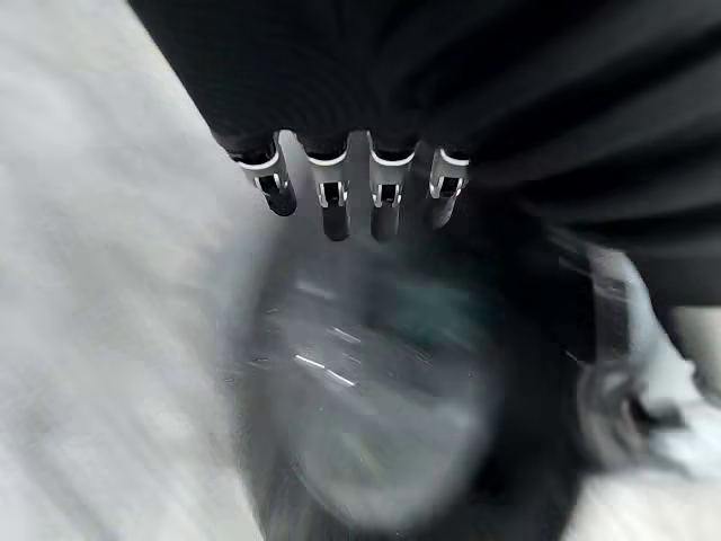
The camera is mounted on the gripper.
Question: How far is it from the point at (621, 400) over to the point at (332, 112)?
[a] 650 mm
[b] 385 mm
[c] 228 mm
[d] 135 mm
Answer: b

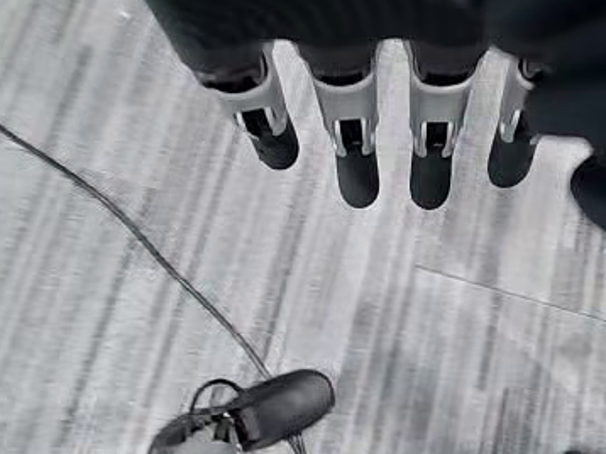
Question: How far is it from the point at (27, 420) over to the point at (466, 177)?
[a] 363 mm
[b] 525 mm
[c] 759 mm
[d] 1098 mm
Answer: b

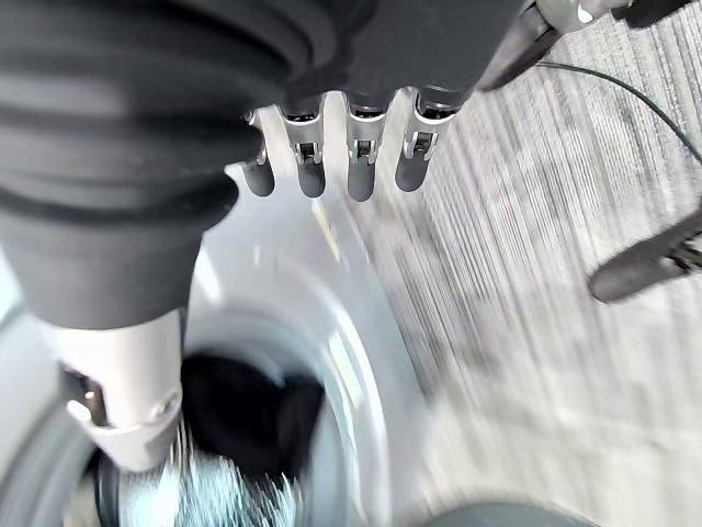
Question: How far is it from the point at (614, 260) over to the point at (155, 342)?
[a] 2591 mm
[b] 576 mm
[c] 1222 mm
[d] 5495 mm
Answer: b

